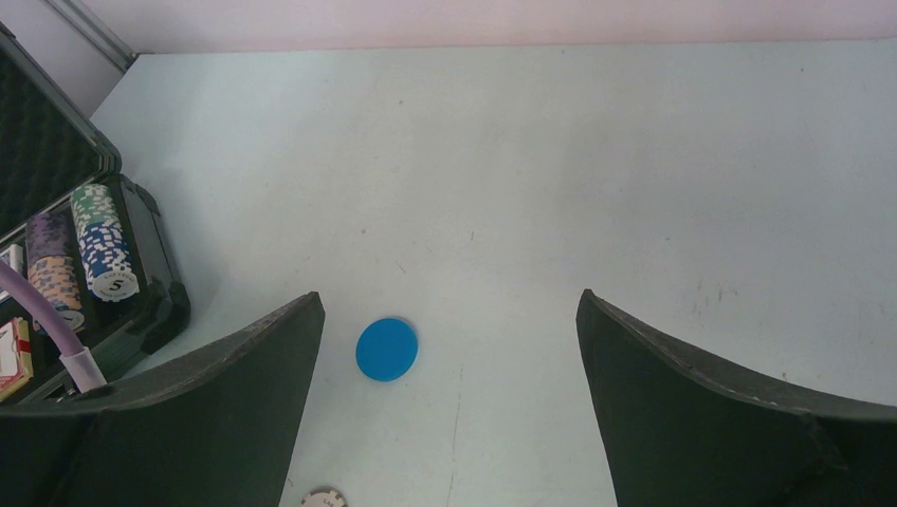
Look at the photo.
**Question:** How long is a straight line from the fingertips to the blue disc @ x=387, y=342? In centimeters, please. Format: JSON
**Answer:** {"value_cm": 22.4}

